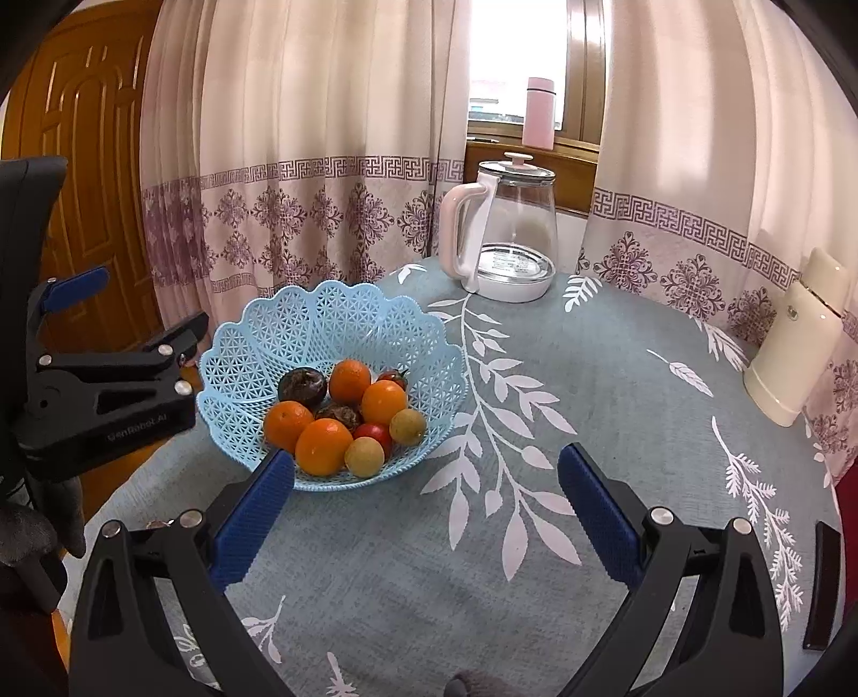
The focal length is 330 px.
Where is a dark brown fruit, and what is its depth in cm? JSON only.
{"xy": [305, 385], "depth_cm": 25.9}
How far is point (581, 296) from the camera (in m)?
0.48
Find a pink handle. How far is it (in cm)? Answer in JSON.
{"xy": [448, 221], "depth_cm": 38.8}
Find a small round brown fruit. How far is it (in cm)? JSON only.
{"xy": [409, 424], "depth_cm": 22.8}
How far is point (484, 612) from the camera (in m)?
0.15
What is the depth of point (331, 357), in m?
0.32
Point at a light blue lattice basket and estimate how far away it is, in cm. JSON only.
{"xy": [332, 323], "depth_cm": 32.8}
